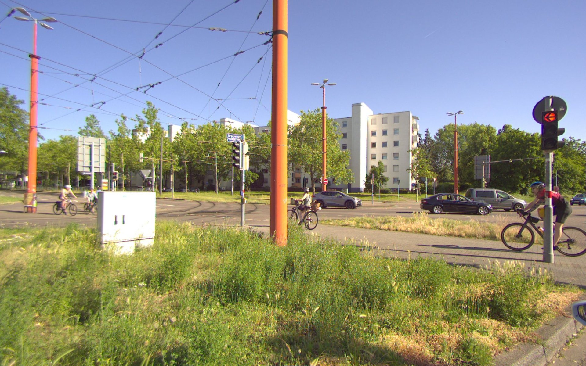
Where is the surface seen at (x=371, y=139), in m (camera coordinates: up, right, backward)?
(10.82, 18.60, -73.31)

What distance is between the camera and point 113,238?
21.7 feet

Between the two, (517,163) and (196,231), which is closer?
(196,231)

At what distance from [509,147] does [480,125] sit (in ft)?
71.4

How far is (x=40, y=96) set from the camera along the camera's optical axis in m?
19.0

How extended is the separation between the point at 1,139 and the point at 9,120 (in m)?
10.9

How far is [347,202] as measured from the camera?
26568 millimetres

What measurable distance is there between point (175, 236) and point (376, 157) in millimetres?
69219

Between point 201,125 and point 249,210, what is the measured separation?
148 ft

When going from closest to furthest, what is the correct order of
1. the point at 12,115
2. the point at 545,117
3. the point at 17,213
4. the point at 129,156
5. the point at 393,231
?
1. the point at 545,117
2. the point at 393,231
3. the point at 17,213
4. the point at 12,115
5. the point at 129,156

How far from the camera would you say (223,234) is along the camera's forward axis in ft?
25.3

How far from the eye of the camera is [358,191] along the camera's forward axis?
6397 cm

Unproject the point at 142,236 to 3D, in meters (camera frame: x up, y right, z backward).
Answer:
(-1.16, -3.64, -7.13)

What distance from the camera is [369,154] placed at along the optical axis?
73578 mm

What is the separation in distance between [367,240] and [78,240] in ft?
23.4

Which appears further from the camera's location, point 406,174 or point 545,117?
point 406,174

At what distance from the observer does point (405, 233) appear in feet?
33.4

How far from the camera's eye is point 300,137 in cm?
6044

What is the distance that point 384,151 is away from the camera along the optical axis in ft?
236

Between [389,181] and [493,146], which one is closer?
[493,146]

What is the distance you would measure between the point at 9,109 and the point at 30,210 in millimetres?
55353

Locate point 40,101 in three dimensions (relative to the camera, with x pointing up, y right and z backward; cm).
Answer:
(550, -1728, -2040)

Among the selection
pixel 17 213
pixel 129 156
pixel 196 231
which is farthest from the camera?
pixel 129 156
